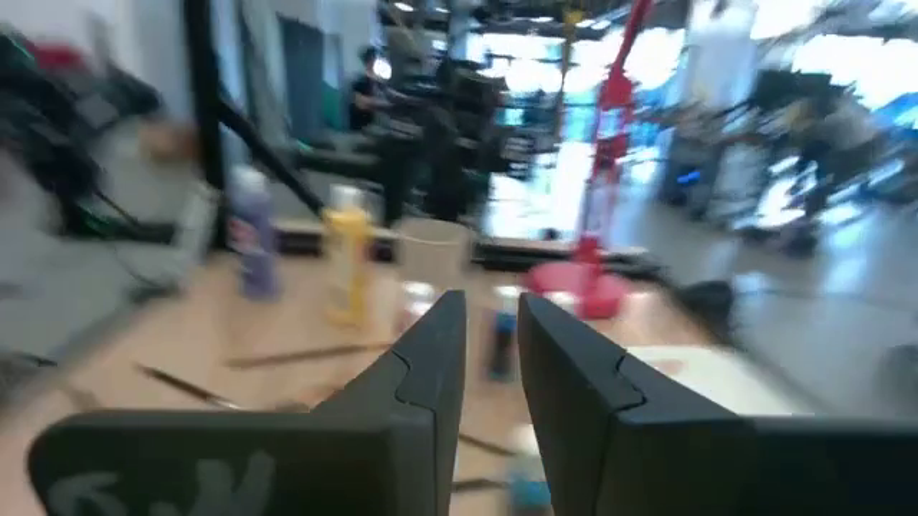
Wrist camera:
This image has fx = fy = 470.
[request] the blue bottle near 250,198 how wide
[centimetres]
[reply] 5.0
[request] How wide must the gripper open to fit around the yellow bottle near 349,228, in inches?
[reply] 1.9
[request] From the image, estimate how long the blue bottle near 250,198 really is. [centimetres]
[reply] 16.9
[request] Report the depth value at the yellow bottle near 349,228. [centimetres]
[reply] 52.0
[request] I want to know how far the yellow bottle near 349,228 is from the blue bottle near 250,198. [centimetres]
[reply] 14.2
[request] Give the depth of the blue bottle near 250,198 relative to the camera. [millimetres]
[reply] 561
